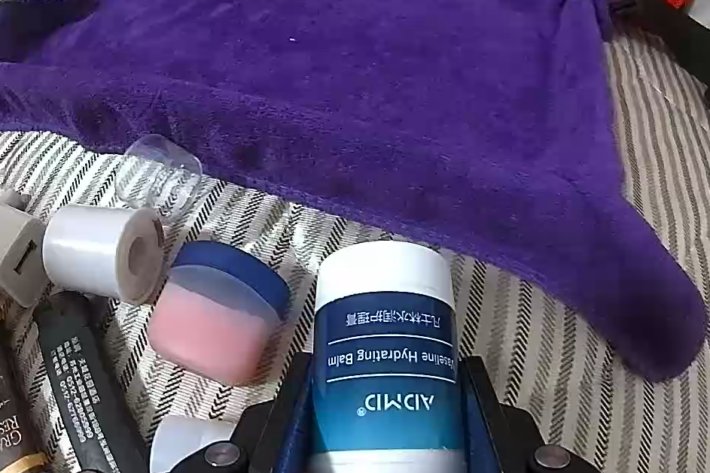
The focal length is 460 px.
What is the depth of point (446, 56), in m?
0.204
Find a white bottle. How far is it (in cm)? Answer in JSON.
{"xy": [388, 442], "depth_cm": 8.5}
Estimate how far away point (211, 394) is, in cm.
12.1
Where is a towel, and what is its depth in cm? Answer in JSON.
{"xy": [405, 76], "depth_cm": 19.3}
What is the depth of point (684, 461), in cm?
11.6
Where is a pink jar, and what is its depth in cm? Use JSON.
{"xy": [220, 303], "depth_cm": 11.7}
